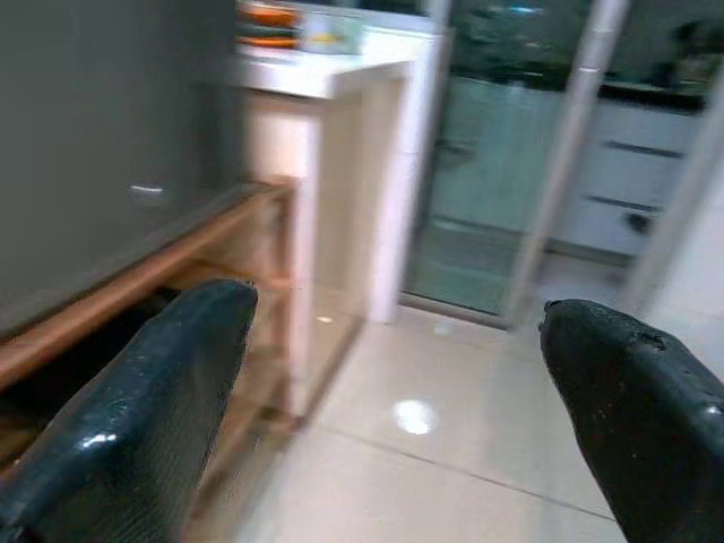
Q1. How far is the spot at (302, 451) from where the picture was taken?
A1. Its depth is about 97.9 centimetres.

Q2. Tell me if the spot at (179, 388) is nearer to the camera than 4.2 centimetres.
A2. No

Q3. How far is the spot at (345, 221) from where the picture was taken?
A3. 92.8 centimetres from the camera.

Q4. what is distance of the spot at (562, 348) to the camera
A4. 9.2 centimetres, roughly.

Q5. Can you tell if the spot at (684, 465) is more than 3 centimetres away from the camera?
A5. Yes

